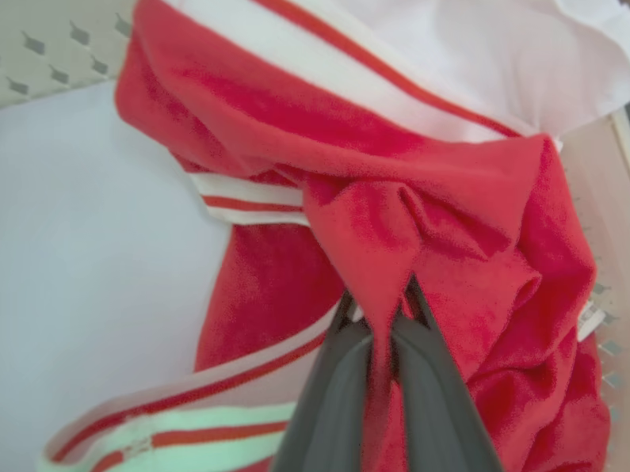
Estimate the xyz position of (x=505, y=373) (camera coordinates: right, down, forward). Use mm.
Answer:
(63, 46, 119)

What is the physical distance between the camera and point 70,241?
0.493ft

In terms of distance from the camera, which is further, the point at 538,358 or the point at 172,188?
the point at 172,188

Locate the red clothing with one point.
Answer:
[421,214]

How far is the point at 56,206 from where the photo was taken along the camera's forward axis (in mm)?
151

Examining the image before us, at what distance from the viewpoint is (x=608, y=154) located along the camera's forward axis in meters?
0.115

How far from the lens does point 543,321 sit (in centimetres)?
12.2

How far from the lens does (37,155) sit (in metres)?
0.151

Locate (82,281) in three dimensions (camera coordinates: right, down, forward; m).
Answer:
(-0.082, 0.016, 0.150)

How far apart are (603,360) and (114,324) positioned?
0.184m

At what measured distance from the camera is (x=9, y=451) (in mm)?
138

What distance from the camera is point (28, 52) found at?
139mm

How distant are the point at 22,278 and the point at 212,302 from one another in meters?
0.063

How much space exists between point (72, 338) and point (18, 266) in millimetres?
31

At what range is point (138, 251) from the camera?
154mm

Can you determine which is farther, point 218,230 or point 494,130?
point 218,230

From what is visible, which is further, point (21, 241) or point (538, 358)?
point (21, 241)

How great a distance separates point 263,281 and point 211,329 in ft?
0.084
